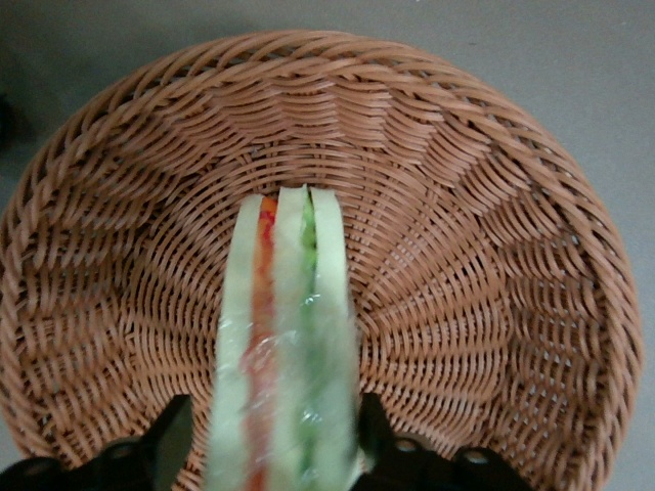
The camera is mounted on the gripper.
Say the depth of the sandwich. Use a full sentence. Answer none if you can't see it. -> In this image, the depth of the sandwich is roughly 6.4 inches.
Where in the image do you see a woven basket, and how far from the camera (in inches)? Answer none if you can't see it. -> <491, 256>, 7.9 inches
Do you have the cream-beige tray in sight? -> No.
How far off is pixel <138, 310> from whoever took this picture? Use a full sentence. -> From the lens, pixel <138, 310> is about 8.4 inches away.
